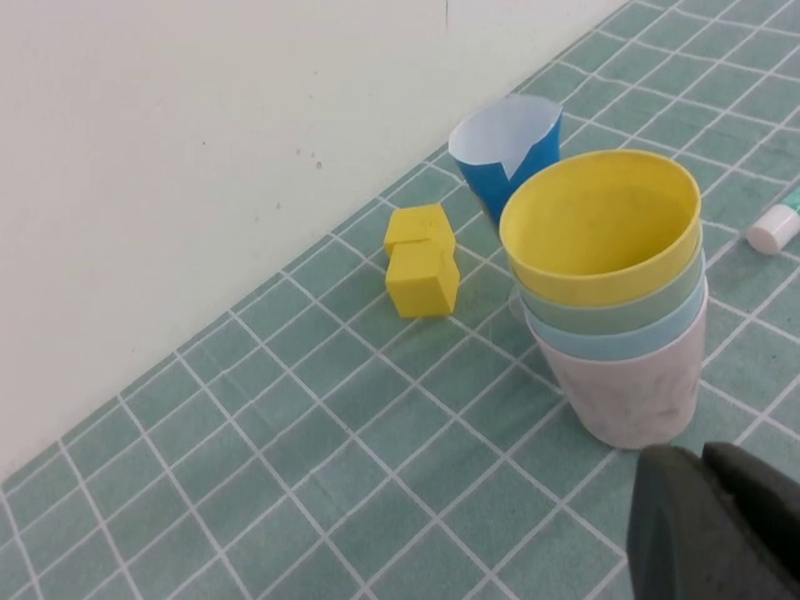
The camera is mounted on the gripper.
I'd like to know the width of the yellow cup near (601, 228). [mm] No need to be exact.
80

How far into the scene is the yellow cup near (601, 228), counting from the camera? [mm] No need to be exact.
357

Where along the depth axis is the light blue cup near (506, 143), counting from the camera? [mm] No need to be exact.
397

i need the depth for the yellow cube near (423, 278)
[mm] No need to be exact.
477

